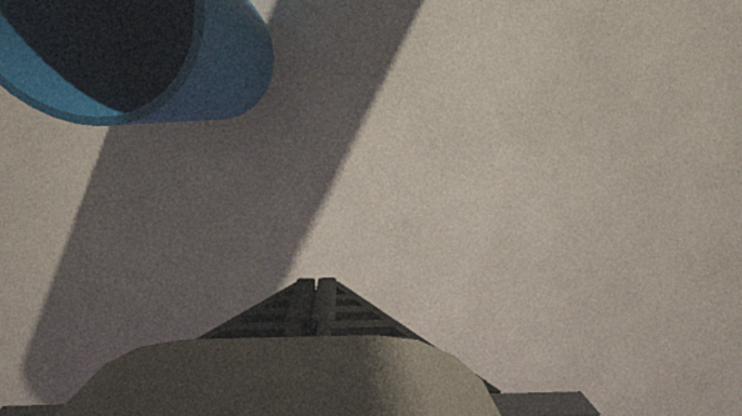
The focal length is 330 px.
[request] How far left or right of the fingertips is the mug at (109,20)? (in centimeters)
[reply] Left 10.5 cm.
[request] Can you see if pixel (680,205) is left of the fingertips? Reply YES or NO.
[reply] NO.
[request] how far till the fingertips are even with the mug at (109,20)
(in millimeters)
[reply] 86 mm.
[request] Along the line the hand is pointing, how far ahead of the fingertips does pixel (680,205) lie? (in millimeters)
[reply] 131 mm.
